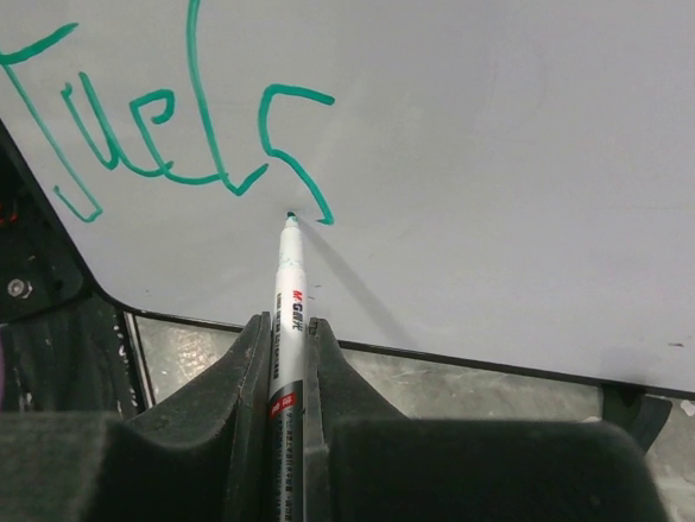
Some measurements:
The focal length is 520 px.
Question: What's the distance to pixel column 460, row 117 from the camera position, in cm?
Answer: It's 15 cm away.

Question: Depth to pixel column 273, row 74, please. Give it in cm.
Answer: Roughly 15 cm from the viewpoint.

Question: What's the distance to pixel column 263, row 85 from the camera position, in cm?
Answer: I'd estimate 15 cm.

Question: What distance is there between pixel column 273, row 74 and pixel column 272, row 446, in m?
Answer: Straight line: 0.10 m.

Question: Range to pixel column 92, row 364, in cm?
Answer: I'd say 28 cm.

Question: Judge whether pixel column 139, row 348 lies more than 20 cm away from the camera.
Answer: Yes.

